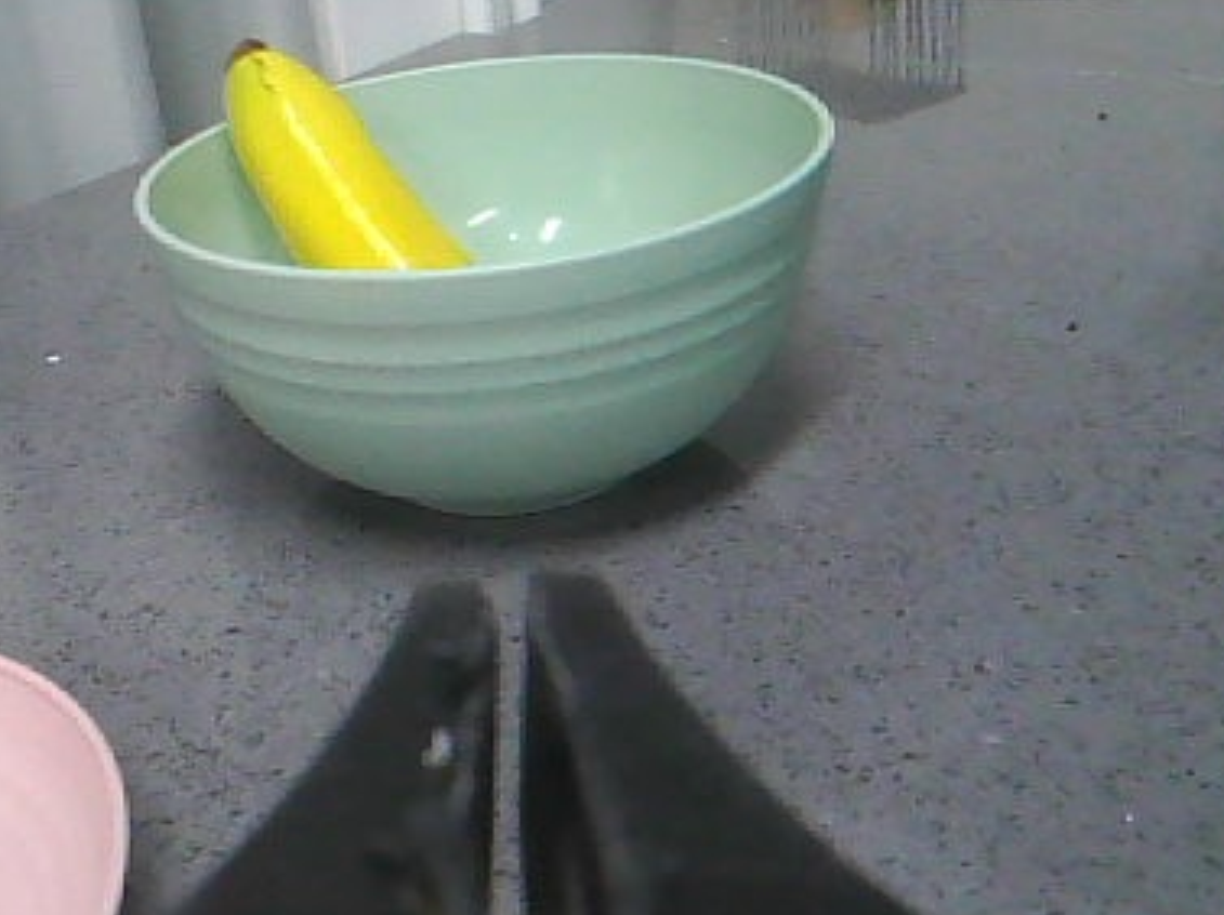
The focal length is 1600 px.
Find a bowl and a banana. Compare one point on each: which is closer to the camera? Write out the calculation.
Bowl: at (628, 199), depth ≈ 53.4 cm
Banana: at (339, 202), depth ≈ 46.9 cm
Depths: 46.9 < 53.4
Closer: banana
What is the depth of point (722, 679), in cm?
37.8
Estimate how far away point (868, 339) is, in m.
0.551
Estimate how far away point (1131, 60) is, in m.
0.831
